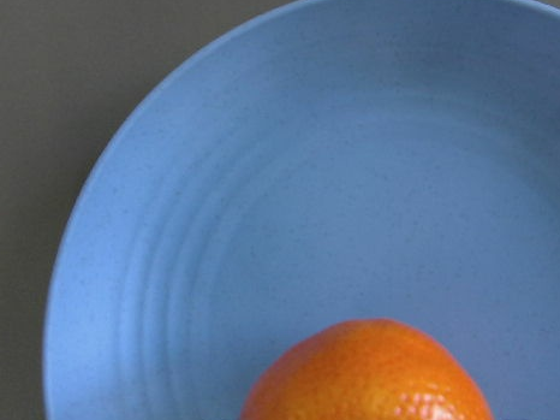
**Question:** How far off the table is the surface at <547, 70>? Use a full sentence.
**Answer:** Measured up from the table, the surface at <547, 70> is at 0.7 inches.

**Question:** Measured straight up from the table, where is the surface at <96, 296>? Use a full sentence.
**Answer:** Relative to the table, the height of the surface at <96, 296> is 0.9 inches.

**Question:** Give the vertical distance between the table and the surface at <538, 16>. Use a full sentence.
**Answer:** Relative to the table, the height of the surface at <538, 16> is 1.2 inches.

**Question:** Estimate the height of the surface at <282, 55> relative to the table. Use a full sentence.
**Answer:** Relative to the table, the height of the surface at <282, 55> is 1.0 inches.

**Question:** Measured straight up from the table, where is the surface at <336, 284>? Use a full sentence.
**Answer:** The surface at <336, 284> is 0.0 inches above the table.

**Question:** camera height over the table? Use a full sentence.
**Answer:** The camera is 7.8 inches above the table.

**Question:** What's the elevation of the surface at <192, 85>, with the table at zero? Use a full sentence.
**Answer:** Relative to the table, the height of the surface at <192, 85> is 1.2 inches.

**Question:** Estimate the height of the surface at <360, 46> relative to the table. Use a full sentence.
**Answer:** Relative to the table, the height of the surface at <360, 46> is 0.8 inches.

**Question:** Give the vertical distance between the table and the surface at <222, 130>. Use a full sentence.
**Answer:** Relative to the table, the height of the surface at <222, 130> is 0.7 inches.

